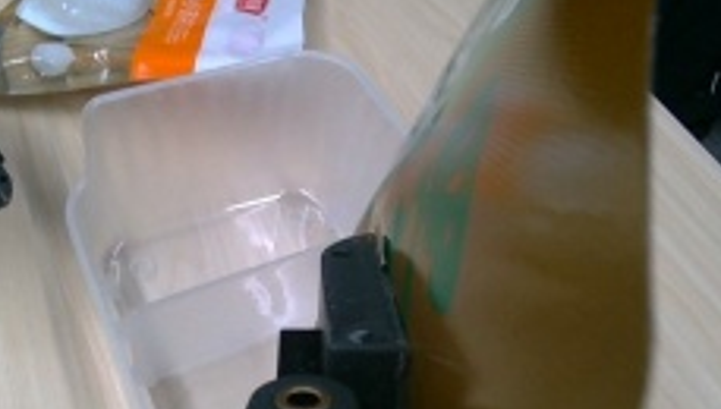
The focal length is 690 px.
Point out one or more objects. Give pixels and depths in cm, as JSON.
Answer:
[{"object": "bag", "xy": [527, 253], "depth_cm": 6.3}, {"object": "pouch", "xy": [149, 4], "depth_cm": 43.3}, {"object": "box", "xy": [162, 177], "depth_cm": 32.7}]

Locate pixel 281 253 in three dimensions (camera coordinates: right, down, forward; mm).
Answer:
(-42, 26, 358)

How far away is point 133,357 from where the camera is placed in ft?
0.920

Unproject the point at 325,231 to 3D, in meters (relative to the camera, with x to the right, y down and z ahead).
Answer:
(-0.020, 0.015, 0.372)

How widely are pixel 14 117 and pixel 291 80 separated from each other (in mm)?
179

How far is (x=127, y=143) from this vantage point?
303mm

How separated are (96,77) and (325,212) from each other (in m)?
0.153

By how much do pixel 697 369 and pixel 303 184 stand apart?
0.747 feet

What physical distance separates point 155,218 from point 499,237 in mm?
300

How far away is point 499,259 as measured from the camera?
67 millimetres

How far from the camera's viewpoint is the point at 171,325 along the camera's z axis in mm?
276

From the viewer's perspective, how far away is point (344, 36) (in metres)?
0.485

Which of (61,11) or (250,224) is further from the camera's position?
(61,11)

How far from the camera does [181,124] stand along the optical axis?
1.024 ft

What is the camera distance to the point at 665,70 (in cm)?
155.7

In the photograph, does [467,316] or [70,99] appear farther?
[70,99]

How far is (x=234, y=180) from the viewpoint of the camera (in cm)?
35.5

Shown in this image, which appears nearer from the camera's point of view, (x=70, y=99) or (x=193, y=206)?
(x=193, y=206)
